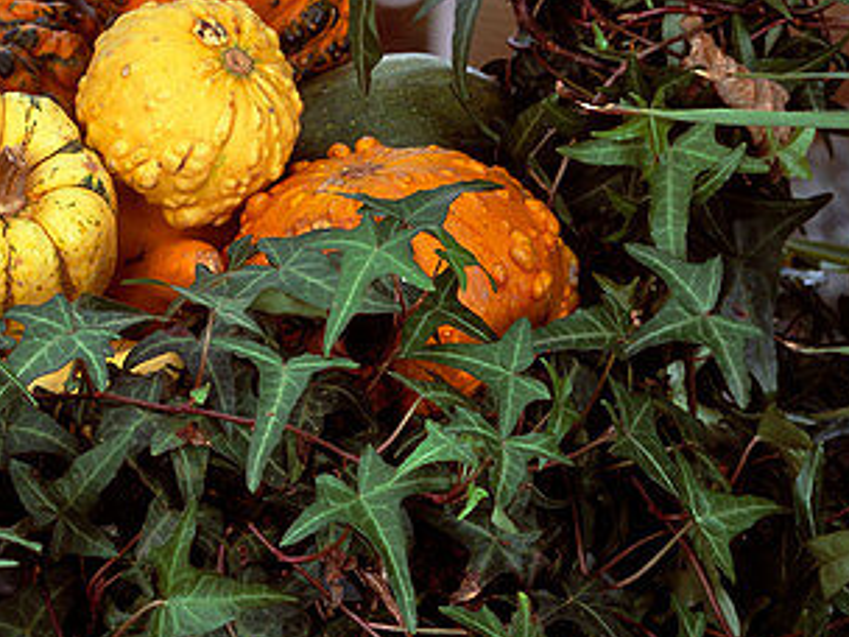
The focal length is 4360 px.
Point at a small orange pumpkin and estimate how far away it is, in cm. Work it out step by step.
Pixel: (470, 227)
Endpoints: (286, 174), (576, 277)
Size in pixels = √((576 − 286)² + (277 − 174)²) = 308 px
Real size ≈ 10.4 cm
Distance = focal length × real size ÷ size in pixels = 4360 × 10.4 ÷ 308 = 147.2 cm
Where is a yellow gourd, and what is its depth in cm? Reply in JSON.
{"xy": [4, 196], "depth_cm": 147.8}
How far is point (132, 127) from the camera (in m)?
1.503
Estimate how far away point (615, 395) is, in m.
1.410
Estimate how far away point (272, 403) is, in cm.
136.5
